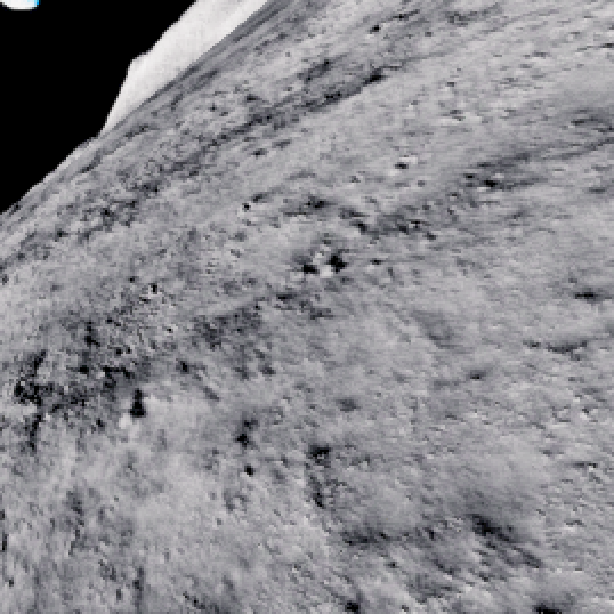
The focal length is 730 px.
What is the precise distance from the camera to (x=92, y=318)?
79.8 feet

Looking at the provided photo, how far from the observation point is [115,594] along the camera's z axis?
1173cm

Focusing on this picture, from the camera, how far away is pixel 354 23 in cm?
3535

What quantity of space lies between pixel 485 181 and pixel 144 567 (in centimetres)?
1025

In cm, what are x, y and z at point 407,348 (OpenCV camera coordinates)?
(168, 75, 1281)

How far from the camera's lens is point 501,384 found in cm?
1089

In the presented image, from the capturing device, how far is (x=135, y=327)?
21.1 meters

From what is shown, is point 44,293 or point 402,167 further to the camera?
point 44,293

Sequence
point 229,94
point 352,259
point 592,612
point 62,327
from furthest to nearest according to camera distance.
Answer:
point 229,94, point 62,327, point 352,259, point 592,612

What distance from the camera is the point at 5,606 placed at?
1320cm

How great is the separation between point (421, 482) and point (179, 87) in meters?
68.4

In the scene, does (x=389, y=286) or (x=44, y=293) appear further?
(x=44, y=293)

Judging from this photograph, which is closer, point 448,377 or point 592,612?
point 592,612

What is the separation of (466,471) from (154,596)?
17.5ft

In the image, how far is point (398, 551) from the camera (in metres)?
9.43

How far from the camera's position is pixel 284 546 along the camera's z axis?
416 inches

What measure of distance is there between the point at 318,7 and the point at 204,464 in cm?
4187

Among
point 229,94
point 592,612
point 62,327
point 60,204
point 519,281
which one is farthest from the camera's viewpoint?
point 60,204

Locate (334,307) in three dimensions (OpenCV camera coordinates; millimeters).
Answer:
(505, 50, 15319)

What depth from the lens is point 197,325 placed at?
18.6 metres

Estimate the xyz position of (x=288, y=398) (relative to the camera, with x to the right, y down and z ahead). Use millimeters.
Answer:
(-388, 1744, 13603)

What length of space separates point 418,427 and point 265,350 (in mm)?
5203

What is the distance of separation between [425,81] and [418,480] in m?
15.4
